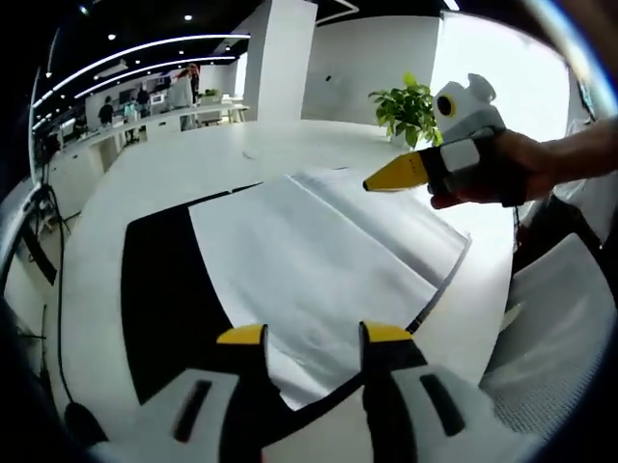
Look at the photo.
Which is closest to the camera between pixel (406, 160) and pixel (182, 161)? pixel (406, 160)
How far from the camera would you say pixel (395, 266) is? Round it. 21 cm
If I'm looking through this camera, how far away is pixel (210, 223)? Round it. 24 cm
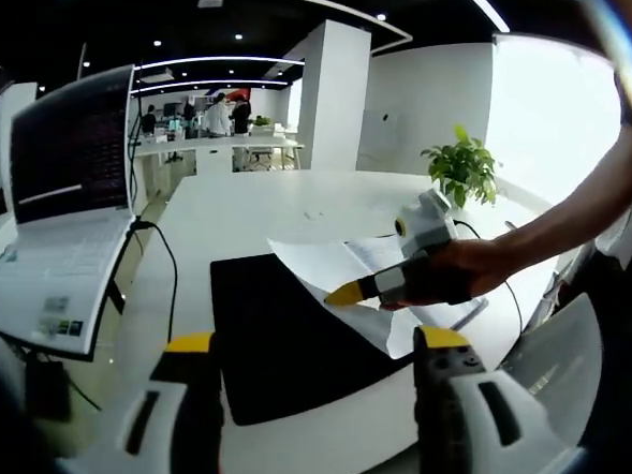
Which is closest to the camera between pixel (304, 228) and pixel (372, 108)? pixel (304, 228)
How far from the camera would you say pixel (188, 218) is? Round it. 58 cm
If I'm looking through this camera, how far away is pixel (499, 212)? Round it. 98 cm
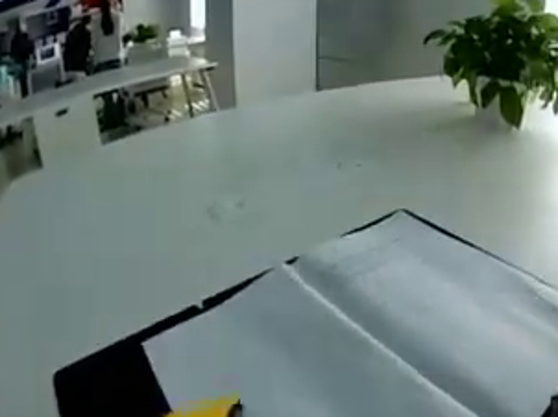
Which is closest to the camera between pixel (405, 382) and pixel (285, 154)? pixel (405, 382)
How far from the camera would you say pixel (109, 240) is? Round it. 55 cm
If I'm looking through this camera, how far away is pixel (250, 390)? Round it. 30 cm
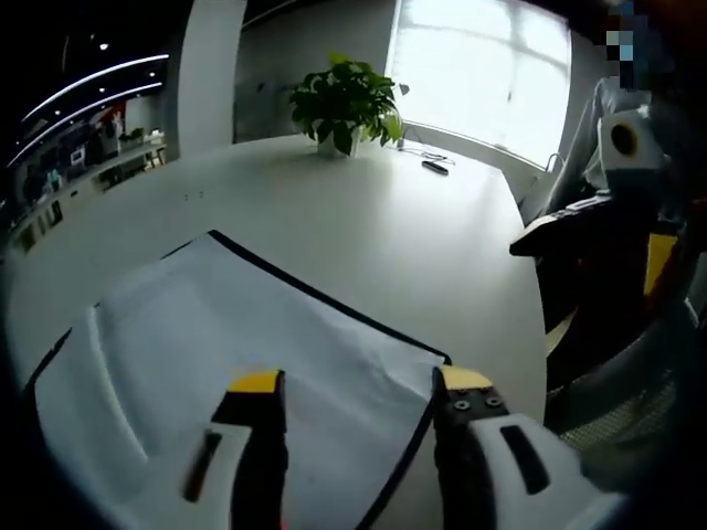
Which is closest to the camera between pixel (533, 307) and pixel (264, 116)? pixel (533, 307)
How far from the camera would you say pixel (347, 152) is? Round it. 60 cm
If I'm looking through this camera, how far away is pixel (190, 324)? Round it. 15 cm
